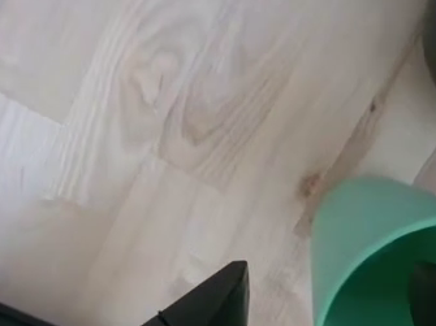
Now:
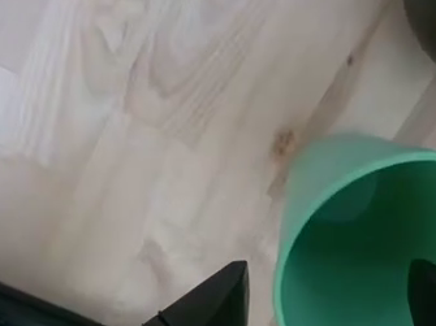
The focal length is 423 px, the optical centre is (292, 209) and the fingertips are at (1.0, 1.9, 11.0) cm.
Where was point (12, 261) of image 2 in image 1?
[49, 297]
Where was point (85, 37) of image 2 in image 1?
[123, 91]
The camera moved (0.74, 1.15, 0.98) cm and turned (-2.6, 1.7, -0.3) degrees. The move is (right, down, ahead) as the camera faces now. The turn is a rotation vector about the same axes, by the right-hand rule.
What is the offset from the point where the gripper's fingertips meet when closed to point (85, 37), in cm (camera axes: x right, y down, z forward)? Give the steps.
In image 1: (123, 91)
Lens distortion: small
With the camera's turn undone = (123, 91) rotated by (2.6, -1.7, 0.3) degrees = (106, 67)
Shift in y = 67 − 37 = 30 px
Pixels from centre = 67 − 209 = -142 px
Depth = (focal length × move down − pixels from centre × move ahead) / shift = (423 × 1.15 − (-142) × 0.98) / 30 = (486.45 − (-139.16)) / 30 = 625.61 / 30 = 20.9 cm
Right of the camera ≈ -10.3 cm
Down from the camera ≈ -8.6 cm
From the fingertips = (right, down, depth) − fingertips = (-10.3, -8.6, 20.9) − (1.0, 1.9, 11.0) = (-11.3, -10.5, 9.9) cm
Between the fingers? no
